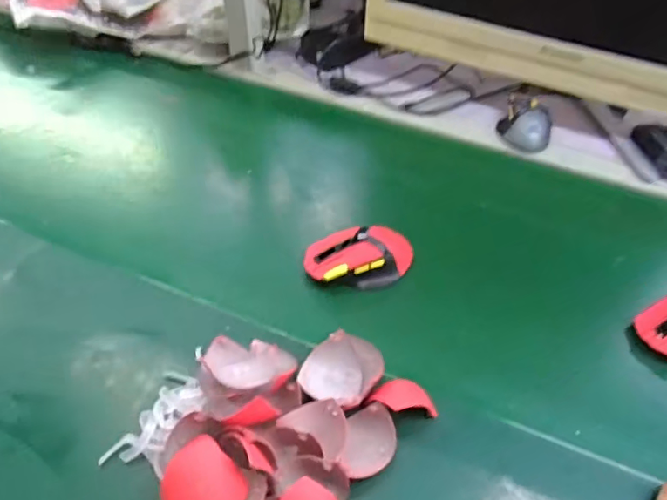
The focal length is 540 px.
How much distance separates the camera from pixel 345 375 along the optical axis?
0.48m

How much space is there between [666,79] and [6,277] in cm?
85.3

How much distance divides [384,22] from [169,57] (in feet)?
1.19

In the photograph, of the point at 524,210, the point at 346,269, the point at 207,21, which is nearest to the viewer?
the point at 346,269

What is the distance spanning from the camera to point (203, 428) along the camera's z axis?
43.4cm

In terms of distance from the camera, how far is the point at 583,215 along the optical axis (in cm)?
62.4

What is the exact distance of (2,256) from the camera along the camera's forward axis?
23.43 inches

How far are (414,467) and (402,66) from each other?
694mm

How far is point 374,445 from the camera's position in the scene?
1.446 ft

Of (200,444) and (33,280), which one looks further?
(33,280)

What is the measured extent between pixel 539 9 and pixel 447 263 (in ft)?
2.12

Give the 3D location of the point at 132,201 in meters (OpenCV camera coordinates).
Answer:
(-0.246, -0.059, 0.676)

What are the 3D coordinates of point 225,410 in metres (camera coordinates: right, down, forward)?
(-0.091, 0.136, 0.456)

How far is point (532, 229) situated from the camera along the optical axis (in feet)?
2.23

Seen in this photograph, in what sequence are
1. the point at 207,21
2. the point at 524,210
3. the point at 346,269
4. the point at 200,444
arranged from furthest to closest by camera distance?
the point at 207,21 → the point at 524,210 → the point at 346,269 → the point at 200,444

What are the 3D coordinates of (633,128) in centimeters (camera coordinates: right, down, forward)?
(44.4, -18.0, 77.3)

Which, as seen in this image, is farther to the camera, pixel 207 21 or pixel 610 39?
pixel 610 39

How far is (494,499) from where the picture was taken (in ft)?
1.46

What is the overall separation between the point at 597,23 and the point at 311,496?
0.95 m

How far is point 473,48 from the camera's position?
29.93 inches

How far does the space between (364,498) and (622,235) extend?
426mm

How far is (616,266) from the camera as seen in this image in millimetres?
637

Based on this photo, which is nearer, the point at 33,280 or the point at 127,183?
the point at 33,280
